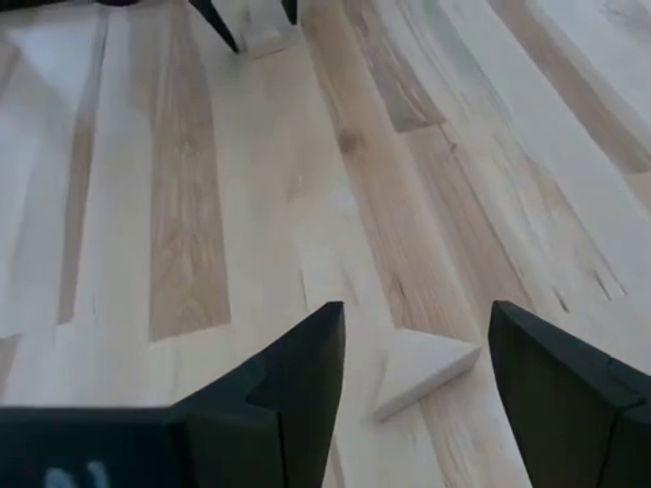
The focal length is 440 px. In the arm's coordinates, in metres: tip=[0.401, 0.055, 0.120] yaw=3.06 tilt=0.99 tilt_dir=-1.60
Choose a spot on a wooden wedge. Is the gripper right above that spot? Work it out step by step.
Wooden wedge: pixel (425, 372)
Where the gripper would land: (423, 439)
Offset right in the image: about 0.002 m
Offset up in the image: about 0.023 m
Image right, in the arm's axes = (cos(yaw), sin(yaw)) = (cos(3.06), sin(3.06)) = (-0.997, 0.082)
Image up, in the arm's axes = (-sin(yaw), cos(yaw)) = (-0.082, -0.997)
Move = offset right * image right + offset up * image up = 0.002 * (-0.997, 0.082) + 0.023 * (-0.082, -0.997) = (-0.004, -0.023) m
Goal = tip + move = (0.401, 0.055) + (-0.004, -0.023) = (0.397, 0.032) m
Length of the move = sqrt((-0.004)^2 + (-0.023)^2) = 0.023 m
Lined up (within 0.02 m)? 0.023 >= 0.02, so no
